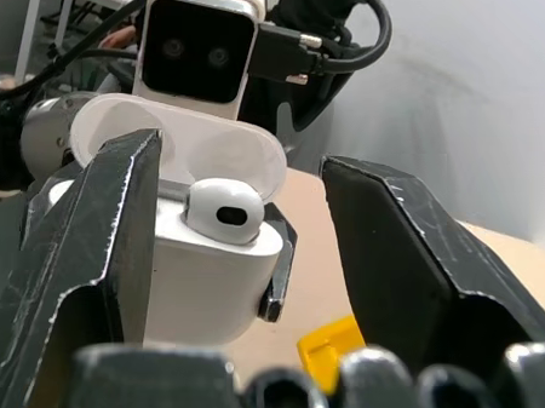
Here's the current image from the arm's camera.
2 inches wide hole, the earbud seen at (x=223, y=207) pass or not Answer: Yep.
